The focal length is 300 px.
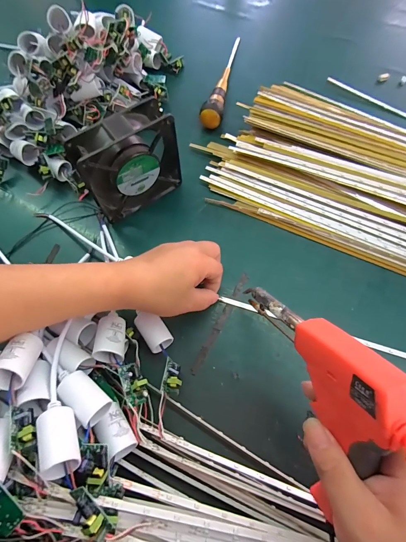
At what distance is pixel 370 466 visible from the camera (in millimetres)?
195

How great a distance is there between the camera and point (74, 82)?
397 mm

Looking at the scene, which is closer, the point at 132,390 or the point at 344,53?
the point at 132,390

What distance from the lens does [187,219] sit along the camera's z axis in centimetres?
42.0

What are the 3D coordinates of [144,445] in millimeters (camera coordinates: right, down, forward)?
(-54, 161, 275)

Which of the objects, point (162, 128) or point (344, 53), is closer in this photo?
point (162, 128)

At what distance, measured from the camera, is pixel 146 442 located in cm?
27.7

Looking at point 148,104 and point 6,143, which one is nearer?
point 148,104

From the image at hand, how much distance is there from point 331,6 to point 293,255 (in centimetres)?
58.6

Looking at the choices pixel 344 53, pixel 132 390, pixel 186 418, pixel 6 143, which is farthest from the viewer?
pixel 344 53

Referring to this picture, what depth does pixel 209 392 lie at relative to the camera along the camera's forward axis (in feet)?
1.065

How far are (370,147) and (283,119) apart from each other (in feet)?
0.415

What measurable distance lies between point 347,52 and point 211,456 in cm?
69.4

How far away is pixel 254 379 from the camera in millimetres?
326

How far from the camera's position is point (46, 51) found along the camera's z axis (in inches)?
16.88

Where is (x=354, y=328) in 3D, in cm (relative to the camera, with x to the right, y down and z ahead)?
(18.3, 6.9, 35.9)

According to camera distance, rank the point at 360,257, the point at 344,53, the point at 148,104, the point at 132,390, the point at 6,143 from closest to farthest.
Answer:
the point at 132,390 → the point at 148,104 → the point at 360,257 → the point at 6,143 → the point at 344,53

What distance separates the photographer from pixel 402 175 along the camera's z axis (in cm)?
38.5

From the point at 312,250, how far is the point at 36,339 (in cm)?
32.7

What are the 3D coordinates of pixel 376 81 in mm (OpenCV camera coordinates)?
(304, -331, 521)

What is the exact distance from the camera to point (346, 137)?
41.4 cm

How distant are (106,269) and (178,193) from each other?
0.653ft

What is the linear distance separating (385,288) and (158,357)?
28.7cm
